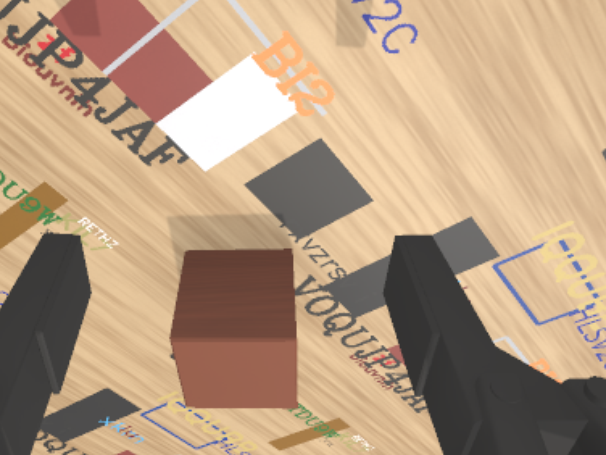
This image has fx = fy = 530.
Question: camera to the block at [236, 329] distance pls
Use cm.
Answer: ~19.3 centimetres

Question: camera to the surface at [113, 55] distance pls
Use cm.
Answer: ~16.1 centimetres

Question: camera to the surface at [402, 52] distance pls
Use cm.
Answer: ~16.7 centimetres

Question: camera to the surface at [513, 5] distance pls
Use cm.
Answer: ~15.9 centimetres

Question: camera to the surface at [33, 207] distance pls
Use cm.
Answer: ~20.2 centimetres

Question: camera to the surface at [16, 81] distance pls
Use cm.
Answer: ~16.5 centimetres

